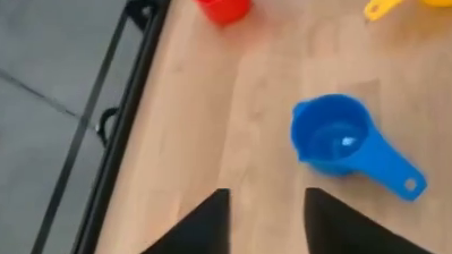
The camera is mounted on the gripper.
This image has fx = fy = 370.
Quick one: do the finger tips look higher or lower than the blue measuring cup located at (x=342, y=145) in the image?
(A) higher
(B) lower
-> (B)
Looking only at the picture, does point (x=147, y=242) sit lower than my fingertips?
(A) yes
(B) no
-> (A)
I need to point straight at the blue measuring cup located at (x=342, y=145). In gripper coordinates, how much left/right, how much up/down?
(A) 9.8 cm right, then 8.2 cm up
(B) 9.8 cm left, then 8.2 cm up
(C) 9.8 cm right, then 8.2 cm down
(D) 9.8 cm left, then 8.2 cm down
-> (C)
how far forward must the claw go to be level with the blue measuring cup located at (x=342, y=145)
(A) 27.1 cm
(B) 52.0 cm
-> (A)
